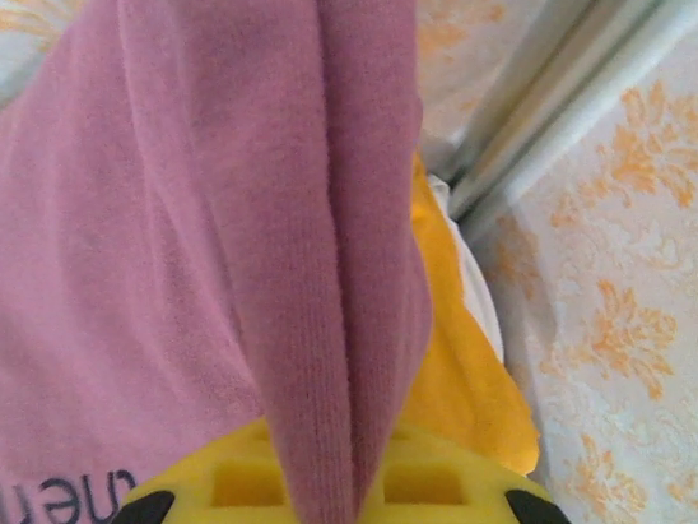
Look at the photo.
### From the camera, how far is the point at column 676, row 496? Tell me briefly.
Its depth is about 23.0 centimetres.

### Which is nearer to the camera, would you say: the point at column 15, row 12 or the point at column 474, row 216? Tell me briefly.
Looks like the point at column 15, row 12.

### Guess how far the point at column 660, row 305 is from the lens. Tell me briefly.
About 22.3 centimetres from the camera.

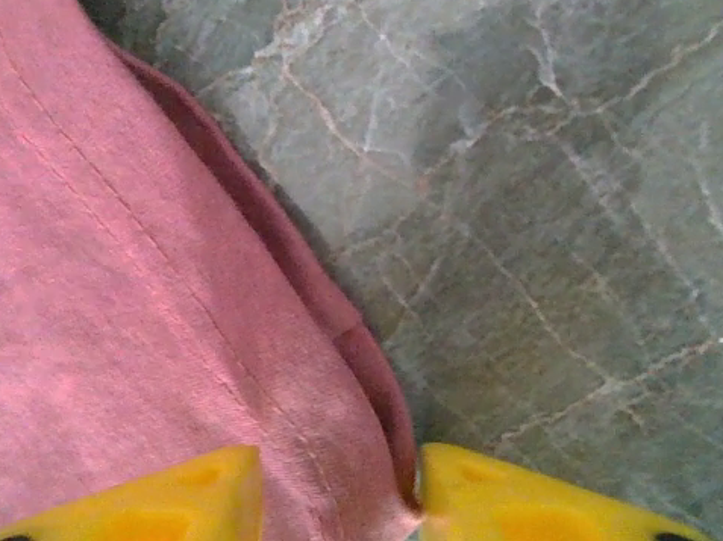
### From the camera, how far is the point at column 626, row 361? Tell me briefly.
Its depth is about 8.4 centimetres.

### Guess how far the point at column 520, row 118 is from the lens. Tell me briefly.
About 7.8 centimetres from the camera.

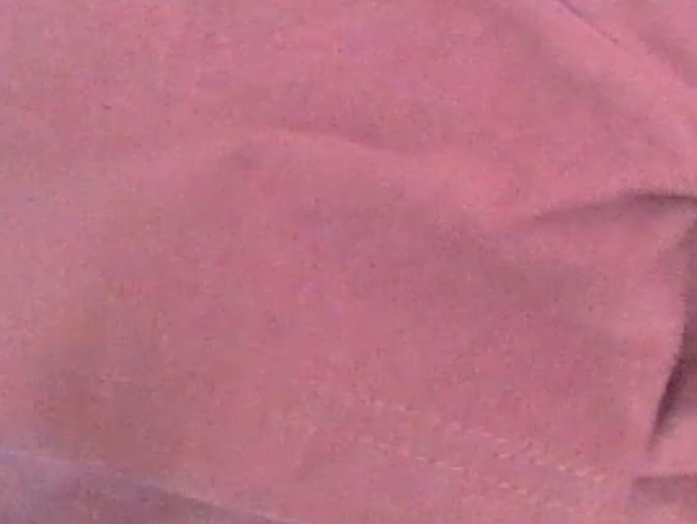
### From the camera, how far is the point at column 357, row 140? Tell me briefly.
Its depth is about 18.2 centimetres.

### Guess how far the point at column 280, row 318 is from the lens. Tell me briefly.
About 18.3 centimetres from the camera.

